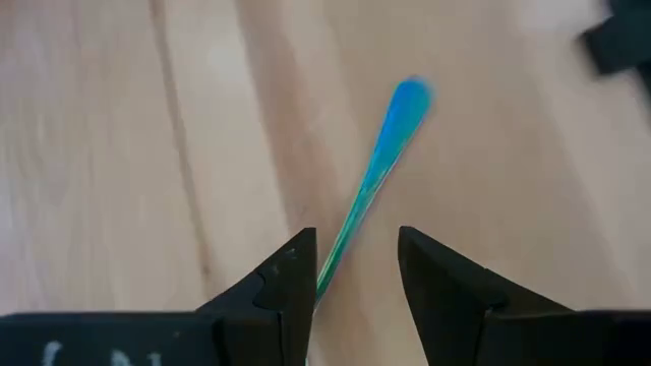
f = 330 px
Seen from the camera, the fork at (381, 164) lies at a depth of 16.7 cm.
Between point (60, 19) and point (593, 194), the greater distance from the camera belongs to point (60, 19).
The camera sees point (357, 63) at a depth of 17.5 cm.
